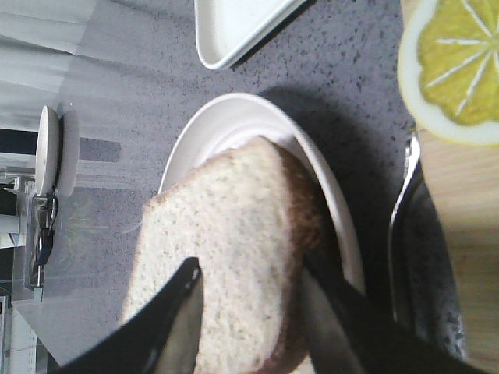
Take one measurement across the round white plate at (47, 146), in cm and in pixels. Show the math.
Real span ≈ 20.2 cm
Opposite edges: (44, 194), (50, 107)
Span in pixels = √((50 − 44)² + (194 − 107)²) = 87 px
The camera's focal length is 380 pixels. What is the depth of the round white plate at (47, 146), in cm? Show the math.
Depth = focal length × real span ÷ span in pixels = 380 × 20.2 ÷ 87 = 88.2 cm
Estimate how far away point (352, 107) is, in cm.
16.5
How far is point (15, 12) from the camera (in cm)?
66.6
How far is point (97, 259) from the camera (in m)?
0.498
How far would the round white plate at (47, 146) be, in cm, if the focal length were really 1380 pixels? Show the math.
Depth = focal length × real span ÷ span in pixels = 1380 × 20.2 ÷ 87 = 320.4 cm
